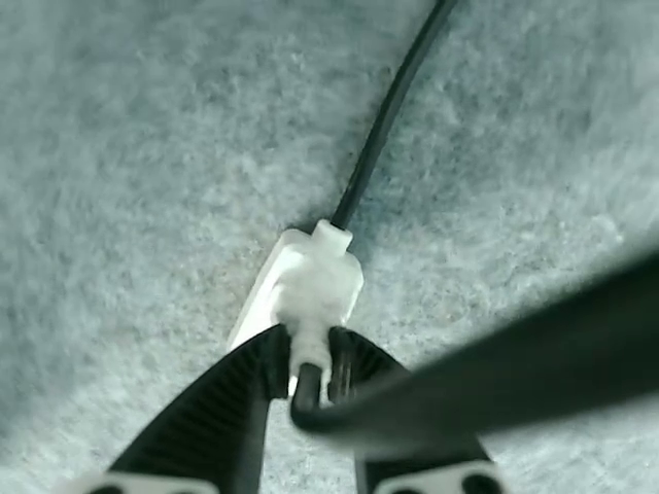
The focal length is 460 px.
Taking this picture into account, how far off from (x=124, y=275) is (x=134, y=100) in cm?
4.5

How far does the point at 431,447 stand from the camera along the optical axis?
8.5 centimetres

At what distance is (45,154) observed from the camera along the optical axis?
10.8cm

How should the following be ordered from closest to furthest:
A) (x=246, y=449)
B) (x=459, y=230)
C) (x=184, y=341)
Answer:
(x=246, y=449) → (x=459, y=230) → (x=184, y=341)

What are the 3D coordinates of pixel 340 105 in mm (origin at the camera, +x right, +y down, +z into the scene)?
(0, -30, 98)

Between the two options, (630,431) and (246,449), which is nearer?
(246,449)

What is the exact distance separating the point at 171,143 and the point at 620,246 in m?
0.105

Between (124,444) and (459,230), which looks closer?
(459,230)

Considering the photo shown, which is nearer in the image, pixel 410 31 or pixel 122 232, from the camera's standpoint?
pixel 410 31

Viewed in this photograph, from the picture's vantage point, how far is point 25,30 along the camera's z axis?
9.6 cm

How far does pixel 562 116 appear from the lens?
96 millimetres

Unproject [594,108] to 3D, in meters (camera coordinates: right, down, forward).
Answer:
(0.051, -0.028, 0.094)

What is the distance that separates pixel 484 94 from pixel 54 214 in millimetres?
104

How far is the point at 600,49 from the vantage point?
8.9 cm

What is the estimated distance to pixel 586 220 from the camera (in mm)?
105

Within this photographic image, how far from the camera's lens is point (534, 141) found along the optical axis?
98mm

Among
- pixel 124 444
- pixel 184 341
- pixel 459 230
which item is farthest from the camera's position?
pixel 124 444

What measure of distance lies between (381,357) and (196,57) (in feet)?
0.256

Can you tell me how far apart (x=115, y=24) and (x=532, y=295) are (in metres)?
0.111

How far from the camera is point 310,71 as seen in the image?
9.5 centimetres

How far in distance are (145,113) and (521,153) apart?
82 mm

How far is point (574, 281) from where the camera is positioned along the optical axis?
0.112 metres

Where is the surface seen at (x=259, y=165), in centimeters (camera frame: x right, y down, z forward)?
(-1.8, -1.9, 10.5)
